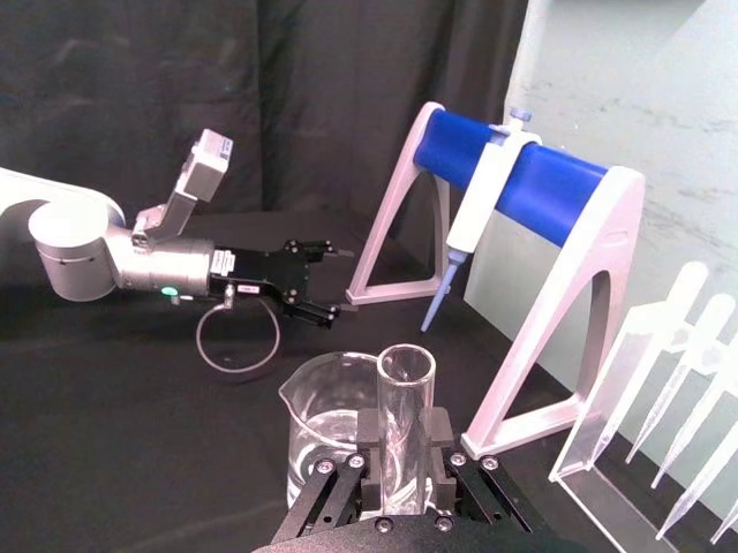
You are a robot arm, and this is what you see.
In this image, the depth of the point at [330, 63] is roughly 32 inches.
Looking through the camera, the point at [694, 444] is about 27 inches away.
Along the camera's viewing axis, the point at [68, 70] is 26 inches out.
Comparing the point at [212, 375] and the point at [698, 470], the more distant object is the point at [698, 470].
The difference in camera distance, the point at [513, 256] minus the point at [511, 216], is 22 inches.
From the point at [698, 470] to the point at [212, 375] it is 28 inches.
